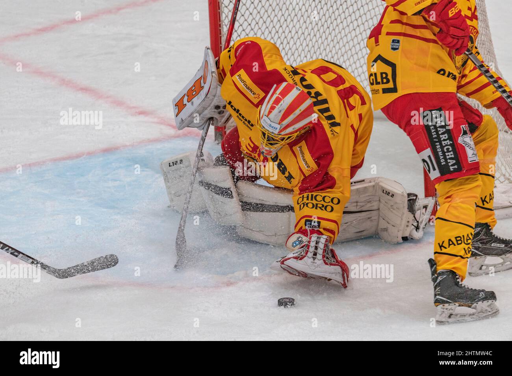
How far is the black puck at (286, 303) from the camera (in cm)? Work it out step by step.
Endpoints: (277, 302), (295, 302)
Physical size ≈ 6.3 cm
Apparent size = 295 − 277 = 18 px
Focal length ≈ 1240 px
Depth = focal length × physical size ÷ apparent size = 1240 × 6.3 ÷ 18 = 434.0 cm
